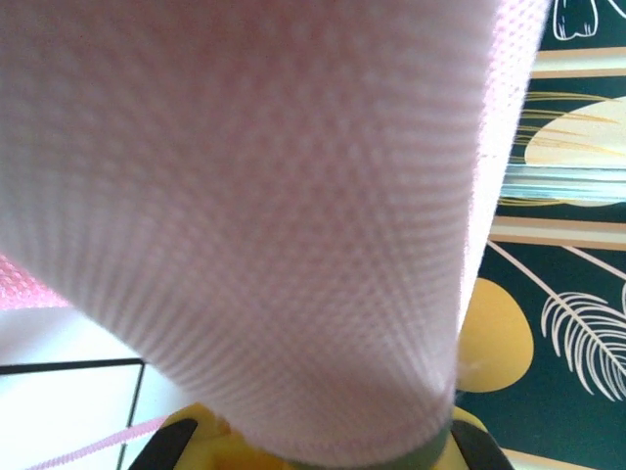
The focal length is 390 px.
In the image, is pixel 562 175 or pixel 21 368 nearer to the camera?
pixel 21 368

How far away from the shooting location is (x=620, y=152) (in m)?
0.54

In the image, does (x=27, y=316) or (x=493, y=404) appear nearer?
(x=27, y=316)

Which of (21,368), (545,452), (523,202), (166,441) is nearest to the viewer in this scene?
(166,441)

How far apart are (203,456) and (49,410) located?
0.16 m

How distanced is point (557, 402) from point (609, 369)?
0.09 meters

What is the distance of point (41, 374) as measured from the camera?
6.60 inches

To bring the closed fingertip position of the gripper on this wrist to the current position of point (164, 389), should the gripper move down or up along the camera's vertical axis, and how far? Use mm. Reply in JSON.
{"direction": "down", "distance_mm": 63}

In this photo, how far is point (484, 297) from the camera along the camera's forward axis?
2.015ft

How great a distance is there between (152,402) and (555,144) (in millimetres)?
588

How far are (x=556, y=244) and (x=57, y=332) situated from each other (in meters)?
0.66

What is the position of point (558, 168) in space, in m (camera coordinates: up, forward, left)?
(0.107, 0.602, -0.389)

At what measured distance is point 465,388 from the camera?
0.59 meters

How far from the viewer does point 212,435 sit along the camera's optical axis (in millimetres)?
60

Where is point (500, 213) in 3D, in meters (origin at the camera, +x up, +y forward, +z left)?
(0.039, 0.639, -0.314)

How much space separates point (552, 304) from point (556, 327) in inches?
1.38

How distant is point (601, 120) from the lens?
18.84 inches

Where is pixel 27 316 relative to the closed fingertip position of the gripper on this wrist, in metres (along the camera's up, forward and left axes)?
(0.001, 0.065, 0.119)

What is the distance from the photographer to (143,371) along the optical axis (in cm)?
22.8

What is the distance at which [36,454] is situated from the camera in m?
0.17

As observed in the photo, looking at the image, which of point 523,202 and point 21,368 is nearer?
point 21,368

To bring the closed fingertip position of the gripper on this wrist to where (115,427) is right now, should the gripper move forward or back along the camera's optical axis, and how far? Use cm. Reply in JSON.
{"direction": "forward", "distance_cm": 11.6}

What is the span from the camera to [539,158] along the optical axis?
0.58 meters

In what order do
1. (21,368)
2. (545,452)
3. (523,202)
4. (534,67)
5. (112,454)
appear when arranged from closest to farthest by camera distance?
1. (21,368)
2. (112,454)
3. (534,67)
4. (545,452)
5. (523,202)

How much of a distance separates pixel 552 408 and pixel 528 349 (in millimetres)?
85

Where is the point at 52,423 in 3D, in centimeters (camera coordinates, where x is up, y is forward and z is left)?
(-8.4, 17.4, 11.7)

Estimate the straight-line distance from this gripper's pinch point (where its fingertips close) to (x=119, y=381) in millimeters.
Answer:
163
